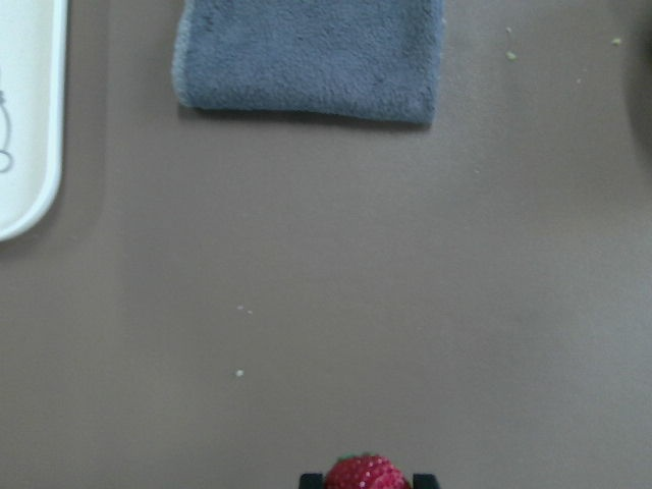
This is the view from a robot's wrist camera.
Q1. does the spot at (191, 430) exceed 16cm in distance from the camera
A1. Yes.

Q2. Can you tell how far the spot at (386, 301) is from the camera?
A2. Roughly 21.4cm.

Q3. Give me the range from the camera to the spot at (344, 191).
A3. Roughly 22.3cm.

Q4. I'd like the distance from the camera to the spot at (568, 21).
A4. Roughly 22.7cm.

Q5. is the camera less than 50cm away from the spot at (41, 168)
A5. Yes.

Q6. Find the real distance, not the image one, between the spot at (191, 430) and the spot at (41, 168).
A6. Roughly 14.4cm.

